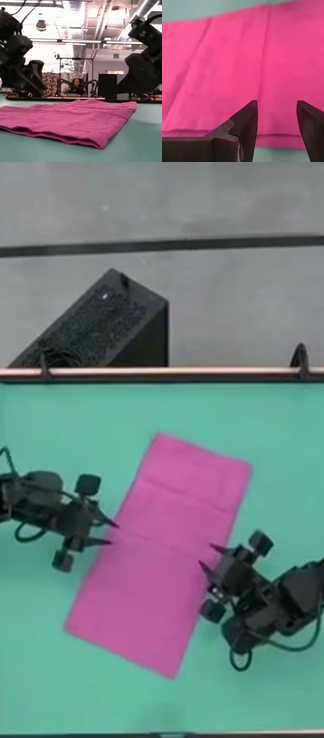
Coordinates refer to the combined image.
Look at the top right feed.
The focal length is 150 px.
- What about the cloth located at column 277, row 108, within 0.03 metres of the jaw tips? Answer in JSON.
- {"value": false}
